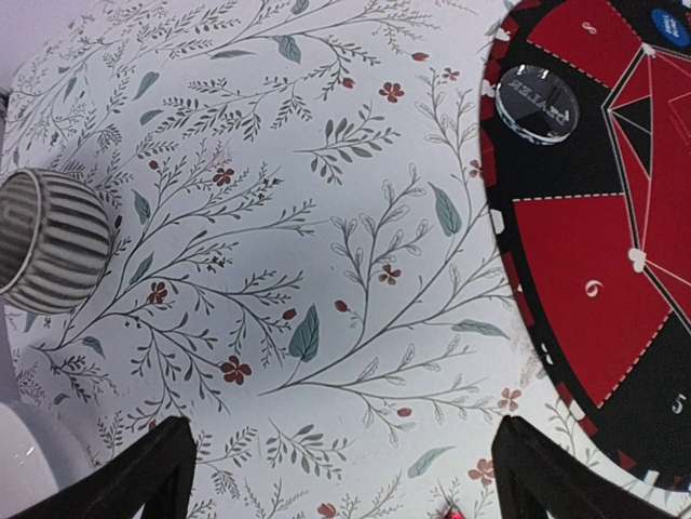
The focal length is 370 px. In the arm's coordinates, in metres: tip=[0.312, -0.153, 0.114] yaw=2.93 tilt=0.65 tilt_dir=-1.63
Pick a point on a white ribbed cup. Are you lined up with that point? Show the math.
White ribbed cup: at (49, 238)
Going straight down, the gripper lands at: (365, 384)
Gap right in the image ~ -0.179 m
Gap up in the image ~ 0.075 m
Image right, in the arm's axes = (cos(yaw), sin(yaw)) = (cos(2.93), sin(2.93)) = (-0.978, 0.210)
Image up, in the arm's axes = (-sin(yaw), cos(yaw)) = (-0.210, -0.978)
Move = gap right * image right + gap up * image up = -0.179 * (-0.978, 0.210) + 0.075 * (-0.210, -0.978) = (0.159, -0.111) m
New position = tip + move = (0.312, -0.153) + (0.159, -0.111) = (0.471, -0.264) m
Distance to move = sqrt(0.159**2 + (-0.111)**2) = 0.194 m
Lined up (within 0.02 m)? 0.194 >= 0.02, so no
